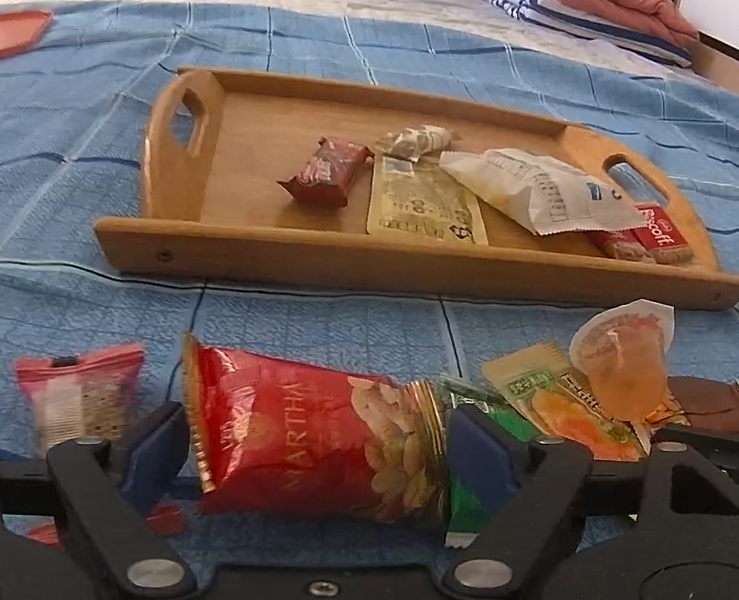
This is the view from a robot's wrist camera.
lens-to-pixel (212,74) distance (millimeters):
400
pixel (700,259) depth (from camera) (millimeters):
318
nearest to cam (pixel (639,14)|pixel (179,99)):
pixel (179,99)
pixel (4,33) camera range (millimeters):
526
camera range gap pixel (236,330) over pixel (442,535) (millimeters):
63
